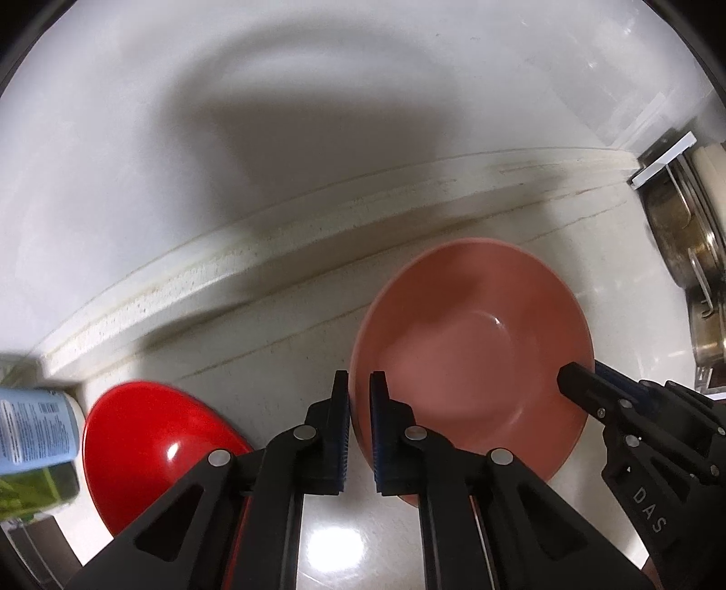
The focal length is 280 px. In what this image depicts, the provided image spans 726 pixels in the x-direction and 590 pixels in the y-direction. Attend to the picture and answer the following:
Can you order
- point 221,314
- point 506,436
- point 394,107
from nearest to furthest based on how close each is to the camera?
1. point 394,107
2. point 506,436
3. point 221,314

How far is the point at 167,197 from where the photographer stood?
7.0 centimetres

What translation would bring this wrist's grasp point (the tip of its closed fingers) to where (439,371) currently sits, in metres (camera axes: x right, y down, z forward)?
(0.042, -0.002, 0.008)

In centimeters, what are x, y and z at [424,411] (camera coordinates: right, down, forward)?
(3.4, 5.3, 13.4)

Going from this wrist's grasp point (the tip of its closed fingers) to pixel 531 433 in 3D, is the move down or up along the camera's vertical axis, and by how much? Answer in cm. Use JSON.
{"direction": "down", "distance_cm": 3.3}

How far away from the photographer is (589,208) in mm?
199

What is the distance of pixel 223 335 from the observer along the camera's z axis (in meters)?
0.149

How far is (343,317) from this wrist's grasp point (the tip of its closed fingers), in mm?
42

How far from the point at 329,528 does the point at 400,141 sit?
0.667ft

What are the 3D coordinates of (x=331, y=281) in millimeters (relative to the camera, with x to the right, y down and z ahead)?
(-16, -16, 161)

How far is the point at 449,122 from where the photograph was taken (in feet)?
0.298

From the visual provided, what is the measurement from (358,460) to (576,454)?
17.2cm

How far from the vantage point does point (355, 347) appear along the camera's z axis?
0.100 metres

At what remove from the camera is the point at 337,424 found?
0.279ft

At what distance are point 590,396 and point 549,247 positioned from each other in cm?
13.5

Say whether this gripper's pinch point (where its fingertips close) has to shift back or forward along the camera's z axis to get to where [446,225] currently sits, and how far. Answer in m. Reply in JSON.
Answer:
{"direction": "forward", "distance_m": 0.035}

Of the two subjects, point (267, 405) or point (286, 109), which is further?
point (267, 405)

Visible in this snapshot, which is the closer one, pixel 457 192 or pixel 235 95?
pixel 235 95

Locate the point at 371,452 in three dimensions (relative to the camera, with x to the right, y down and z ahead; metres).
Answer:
(0.005, 0.054, 0.095)

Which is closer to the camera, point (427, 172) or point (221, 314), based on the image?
point (427, 172)

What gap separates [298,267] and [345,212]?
0.123 feet

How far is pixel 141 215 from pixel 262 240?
0.185ft

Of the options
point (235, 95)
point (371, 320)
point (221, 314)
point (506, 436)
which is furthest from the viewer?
point (221, 314)

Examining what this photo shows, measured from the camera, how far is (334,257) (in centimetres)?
14.7

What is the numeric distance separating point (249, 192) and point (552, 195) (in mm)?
235

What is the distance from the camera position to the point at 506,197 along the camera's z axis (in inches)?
6.19

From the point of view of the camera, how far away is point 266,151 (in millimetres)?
75
